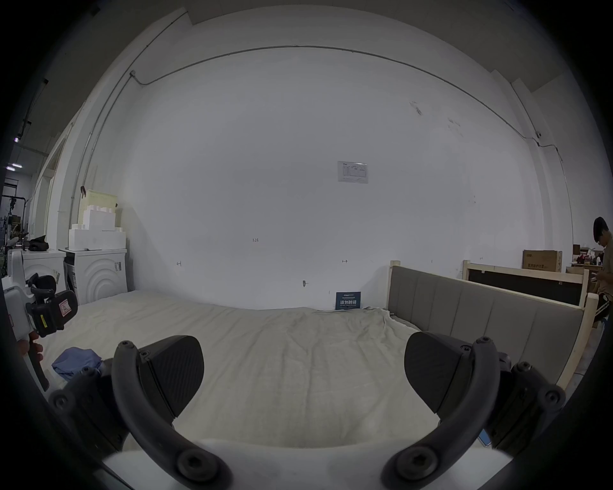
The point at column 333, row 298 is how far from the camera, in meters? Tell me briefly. Around 1.21 meters.
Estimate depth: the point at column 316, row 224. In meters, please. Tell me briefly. Depth: 1.21 meters.
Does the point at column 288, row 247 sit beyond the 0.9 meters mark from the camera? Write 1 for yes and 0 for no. 1
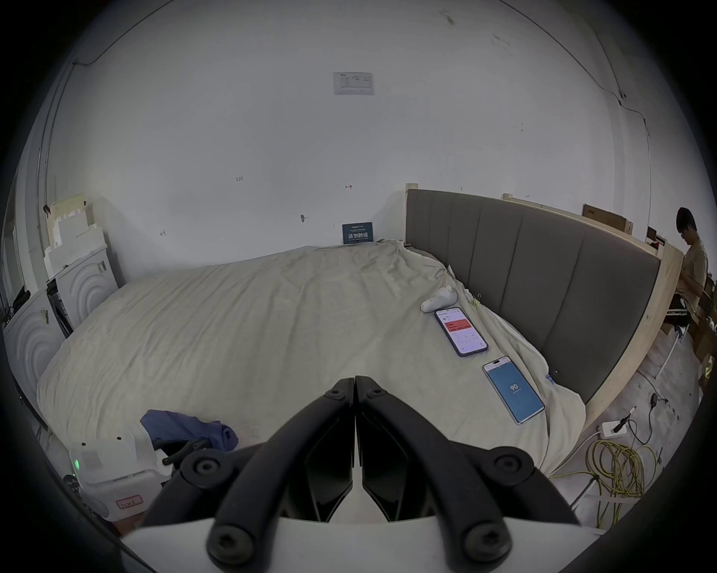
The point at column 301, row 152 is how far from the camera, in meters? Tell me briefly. Around 0.97 meters.
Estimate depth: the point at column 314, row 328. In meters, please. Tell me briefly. Depth: 0.52 meters.
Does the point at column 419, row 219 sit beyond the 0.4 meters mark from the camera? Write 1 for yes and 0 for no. 1
